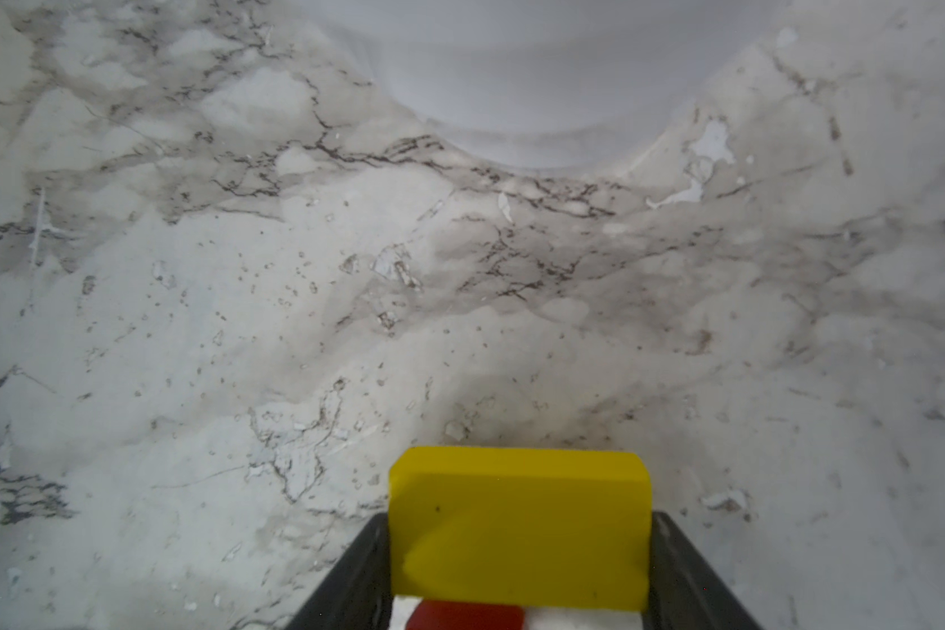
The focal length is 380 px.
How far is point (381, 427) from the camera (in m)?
0.12
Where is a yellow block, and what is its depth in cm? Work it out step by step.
Pixel: (524, 528)
Edge pixels: (389, 521), (649, 532)
Apparent size = sqrt((649 - 389)**2 + (532 - 521)**2) = 260 px
True size ~ 5.9 cm
Distance from the camera = focal length * true size / apparent size = 380 * 5.9 / 260 = 8.6 cm
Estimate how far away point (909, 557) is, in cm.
9.2
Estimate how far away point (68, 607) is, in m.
0.13
